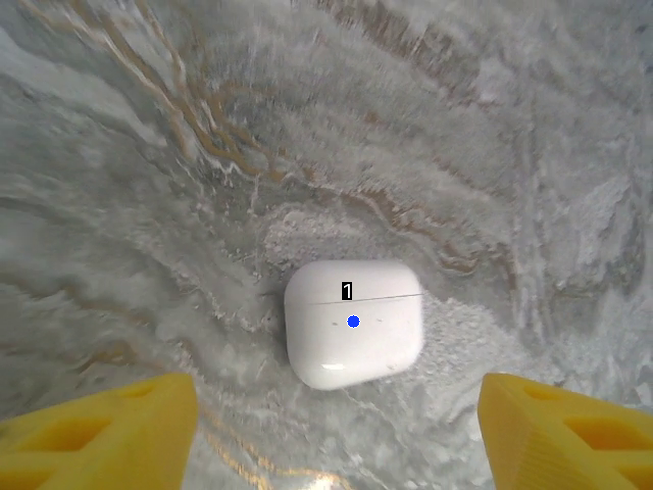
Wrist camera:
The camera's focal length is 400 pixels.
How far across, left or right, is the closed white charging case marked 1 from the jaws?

right: 0.6cm

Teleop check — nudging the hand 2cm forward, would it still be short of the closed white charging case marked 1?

yes

